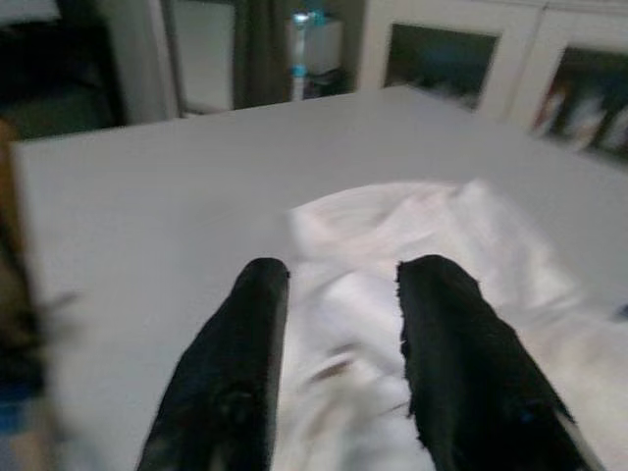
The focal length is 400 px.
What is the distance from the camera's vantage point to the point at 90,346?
0.277 m

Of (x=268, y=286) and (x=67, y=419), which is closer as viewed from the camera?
(x=268, y=286)

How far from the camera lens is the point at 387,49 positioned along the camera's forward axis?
1.007 metres

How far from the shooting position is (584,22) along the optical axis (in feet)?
2.793

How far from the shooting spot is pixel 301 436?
207 mm

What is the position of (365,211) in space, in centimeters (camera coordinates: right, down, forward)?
(5.5, -1.9, 42.0)

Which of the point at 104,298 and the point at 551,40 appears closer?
the point at 104,298

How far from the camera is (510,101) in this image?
97.6 centimetres

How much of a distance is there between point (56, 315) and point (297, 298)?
186 millimetres

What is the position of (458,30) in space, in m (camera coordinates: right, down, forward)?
(0.347, -0.473, 0.943)

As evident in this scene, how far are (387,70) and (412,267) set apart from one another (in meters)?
1.053

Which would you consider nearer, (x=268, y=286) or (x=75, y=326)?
(x=268, y=286)

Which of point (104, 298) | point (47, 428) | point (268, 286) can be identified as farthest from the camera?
point (104, 298)

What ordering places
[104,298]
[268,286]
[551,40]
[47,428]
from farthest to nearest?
[551,40], [104,298], [47,428], [268,286]

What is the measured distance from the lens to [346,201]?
1.418 ft

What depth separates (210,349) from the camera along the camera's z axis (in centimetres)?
6.6

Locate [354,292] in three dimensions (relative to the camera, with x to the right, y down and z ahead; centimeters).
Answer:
(2.5, 3.7, 23.5)

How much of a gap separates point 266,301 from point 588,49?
42.65 inches

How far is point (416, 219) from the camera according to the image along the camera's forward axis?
1.312 ft

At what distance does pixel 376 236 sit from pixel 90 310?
248 millimetres

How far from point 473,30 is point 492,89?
146 mm

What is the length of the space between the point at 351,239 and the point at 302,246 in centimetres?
4.7

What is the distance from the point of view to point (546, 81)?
93.0 centimetres
